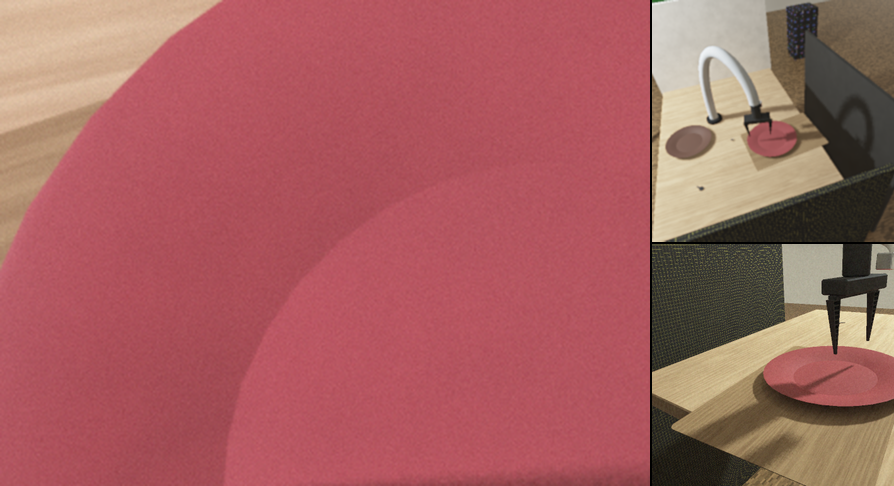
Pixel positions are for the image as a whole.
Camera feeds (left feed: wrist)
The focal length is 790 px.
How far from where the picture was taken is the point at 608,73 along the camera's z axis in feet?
0.55

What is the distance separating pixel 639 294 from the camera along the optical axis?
6.93 inches

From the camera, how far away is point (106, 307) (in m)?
0.16

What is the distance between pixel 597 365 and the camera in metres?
0.18

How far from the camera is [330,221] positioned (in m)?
0.17

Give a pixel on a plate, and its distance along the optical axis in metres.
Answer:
(472, 326), 0.175 metres

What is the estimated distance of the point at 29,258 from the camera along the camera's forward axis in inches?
6.21
